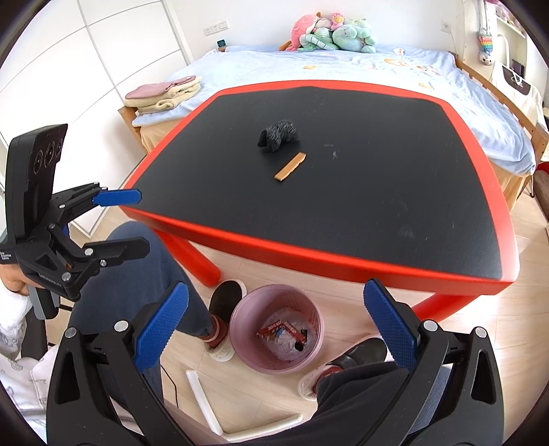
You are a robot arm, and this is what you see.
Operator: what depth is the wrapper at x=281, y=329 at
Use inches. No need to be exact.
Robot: 23
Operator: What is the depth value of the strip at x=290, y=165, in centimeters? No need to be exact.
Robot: 29
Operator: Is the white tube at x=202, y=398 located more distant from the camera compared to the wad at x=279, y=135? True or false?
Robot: True.
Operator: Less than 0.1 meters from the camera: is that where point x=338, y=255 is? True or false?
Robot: False.
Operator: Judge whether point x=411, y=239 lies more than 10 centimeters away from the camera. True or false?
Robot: True.
